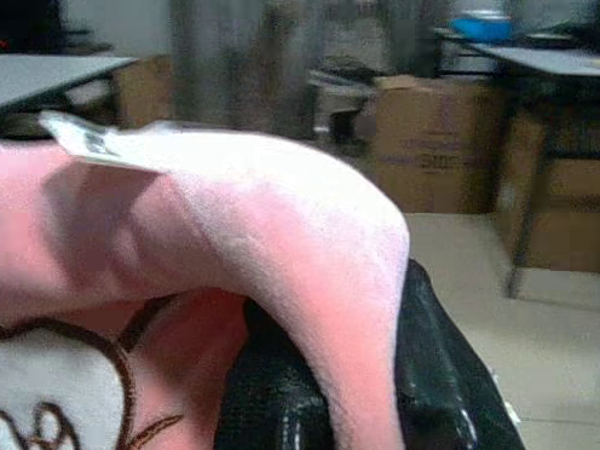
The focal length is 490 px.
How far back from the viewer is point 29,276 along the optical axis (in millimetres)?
98

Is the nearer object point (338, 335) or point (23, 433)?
point (338, 335)

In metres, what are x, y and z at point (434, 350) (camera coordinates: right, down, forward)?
(0.018, 0.016, 0.064)

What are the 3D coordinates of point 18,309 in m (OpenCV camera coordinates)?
(-0.059, 0.018, 0.103)

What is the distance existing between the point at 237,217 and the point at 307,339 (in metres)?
0.018

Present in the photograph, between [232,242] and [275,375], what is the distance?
0.060ft

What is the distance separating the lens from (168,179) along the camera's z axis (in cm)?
6.8

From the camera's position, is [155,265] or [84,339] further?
[84,339]

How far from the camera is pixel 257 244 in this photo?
0.065 m

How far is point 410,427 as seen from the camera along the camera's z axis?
59 millimetres

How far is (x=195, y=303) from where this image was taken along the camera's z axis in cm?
9.4

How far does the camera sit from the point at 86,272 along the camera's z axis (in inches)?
3.61

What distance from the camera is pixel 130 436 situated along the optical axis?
0.325ft

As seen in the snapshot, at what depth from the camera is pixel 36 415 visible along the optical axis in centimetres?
10.7

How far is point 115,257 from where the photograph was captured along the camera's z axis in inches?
3.34

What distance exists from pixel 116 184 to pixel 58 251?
0.087ft

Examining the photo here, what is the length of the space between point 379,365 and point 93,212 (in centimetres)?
5.4

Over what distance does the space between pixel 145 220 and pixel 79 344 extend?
0.046 m

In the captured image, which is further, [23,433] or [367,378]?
[23,433]

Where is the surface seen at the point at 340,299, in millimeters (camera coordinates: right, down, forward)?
(5, 10, 63)

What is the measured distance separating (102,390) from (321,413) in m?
0.062
